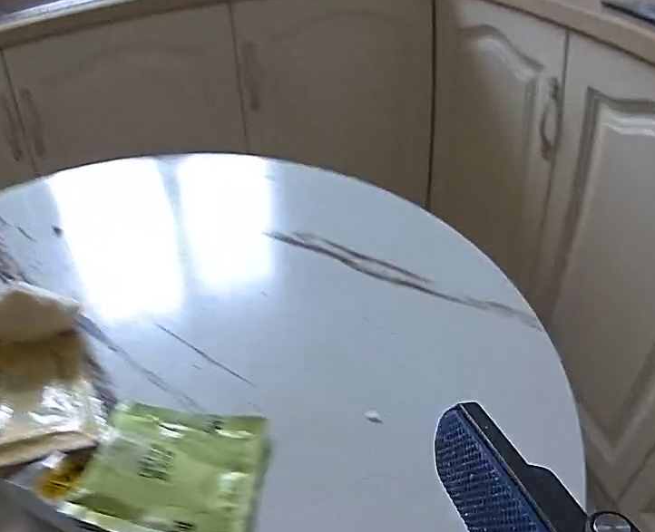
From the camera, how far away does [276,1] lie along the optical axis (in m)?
0.937

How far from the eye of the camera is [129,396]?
280 millimetres

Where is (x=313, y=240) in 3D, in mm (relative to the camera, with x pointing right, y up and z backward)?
(-10, 18, -392)

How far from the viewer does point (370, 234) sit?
0.397 meters

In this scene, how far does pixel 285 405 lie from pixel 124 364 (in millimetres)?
96

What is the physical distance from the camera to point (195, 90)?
0.975m

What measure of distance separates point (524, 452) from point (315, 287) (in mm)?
165

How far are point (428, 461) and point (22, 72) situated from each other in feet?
3.039

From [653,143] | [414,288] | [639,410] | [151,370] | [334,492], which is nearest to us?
[334,492]

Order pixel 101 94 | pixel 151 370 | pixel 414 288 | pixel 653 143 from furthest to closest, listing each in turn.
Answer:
pixel 101 94 → pixel 653 143 → pixel 414 288 → pixel 151 370

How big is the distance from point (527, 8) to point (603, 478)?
2.589ft

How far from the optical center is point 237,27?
93.7 cm

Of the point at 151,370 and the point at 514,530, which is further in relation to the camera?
the point at 151,370

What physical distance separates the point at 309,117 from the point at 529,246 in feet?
1.621

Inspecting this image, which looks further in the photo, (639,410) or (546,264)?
(546,264)

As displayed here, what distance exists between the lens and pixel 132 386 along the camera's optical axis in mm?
285

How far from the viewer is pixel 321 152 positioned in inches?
45.01

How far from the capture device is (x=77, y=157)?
0.959 meters

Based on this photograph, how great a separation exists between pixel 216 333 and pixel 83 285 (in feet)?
0.360

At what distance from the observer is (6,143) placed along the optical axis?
88.9cm

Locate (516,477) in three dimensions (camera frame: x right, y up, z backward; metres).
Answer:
(0.035, -0.036, -0.090)

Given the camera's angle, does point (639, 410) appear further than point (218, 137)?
No

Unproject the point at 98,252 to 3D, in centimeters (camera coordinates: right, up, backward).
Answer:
(-16.7, 1.0, -38.5)
